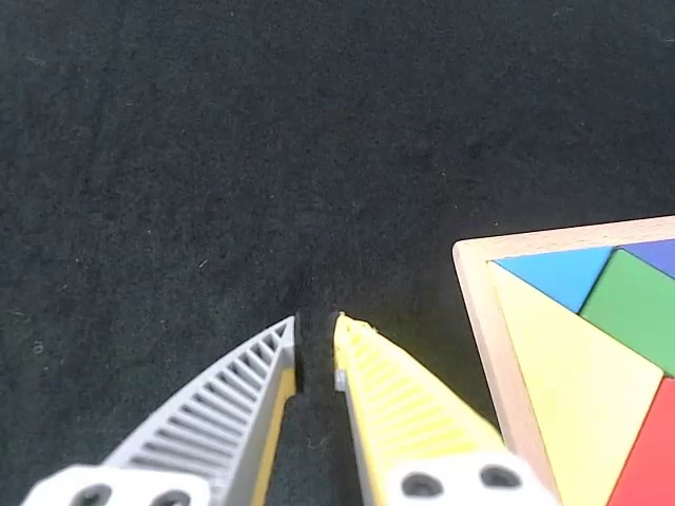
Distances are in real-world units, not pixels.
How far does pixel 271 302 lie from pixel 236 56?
0.427ft

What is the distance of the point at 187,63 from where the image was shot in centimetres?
23.6

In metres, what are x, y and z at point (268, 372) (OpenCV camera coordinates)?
(-0.013, 0.027, 0.105)

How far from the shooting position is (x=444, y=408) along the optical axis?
0.092m

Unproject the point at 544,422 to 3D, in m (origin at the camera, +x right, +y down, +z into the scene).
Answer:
(0.074, 0.059, 0.163)

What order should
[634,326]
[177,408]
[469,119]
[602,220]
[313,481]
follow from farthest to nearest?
1. [469,119]
2. [602,220]
3. [634,326]
4. [313,481]
5. [177,408]

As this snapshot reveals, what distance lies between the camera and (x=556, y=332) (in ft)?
0.581

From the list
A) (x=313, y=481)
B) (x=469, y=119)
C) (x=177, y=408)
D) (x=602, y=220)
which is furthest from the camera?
(x=469, y=119)

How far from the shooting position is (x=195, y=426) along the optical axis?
0.087m

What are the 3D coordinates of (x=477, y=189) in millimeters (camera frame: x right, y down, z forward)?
(65, -25, 207)

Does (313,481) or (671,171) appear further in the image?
(671,171)

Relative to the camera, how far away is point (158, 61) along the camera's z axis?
0.237m

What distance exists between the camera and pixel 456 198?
20.5 cm

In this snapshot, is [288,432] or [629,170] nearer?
[288,432]

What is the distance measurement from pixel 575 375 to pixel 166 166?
182 mm

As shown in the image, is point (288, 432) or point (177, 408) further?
point (288, 432)

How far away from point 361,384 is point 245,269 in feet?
0.320

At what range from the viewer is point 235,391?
0.098 meters

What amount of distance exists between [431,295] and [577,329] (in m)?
0.054

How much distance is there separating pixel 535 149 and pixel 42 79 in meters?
0.233

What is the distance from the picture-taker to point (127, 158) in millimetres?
211

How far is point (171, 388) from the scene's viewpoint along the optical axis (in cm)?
16.9

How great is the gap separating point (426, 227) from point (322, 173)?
0.051m
